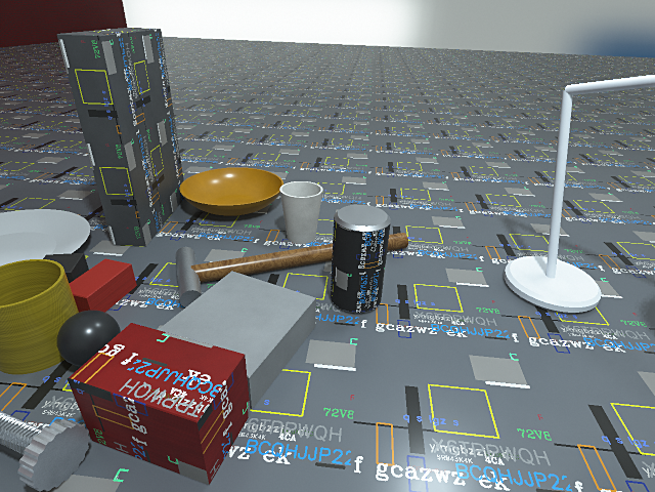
farther from viewpoint the can near x=358, y=257 vs the bowl near x=231, y=190	The bowl
depth at the box near x=250, y=325	42 cm
the point at x=155, y=89 distance from lens	64 cm
farther from viewpoint the point at x=128, y=400 vs the point at x=375, y=453	The point at x=375, y=453
the point at x=108, y=269 depth (from camera)	51 cm
depth reading for the point at x=453, y=321	50 cm
range to the point at x=77, y=360	40 cm
the point at x=35, y=248 camera range	61 cm
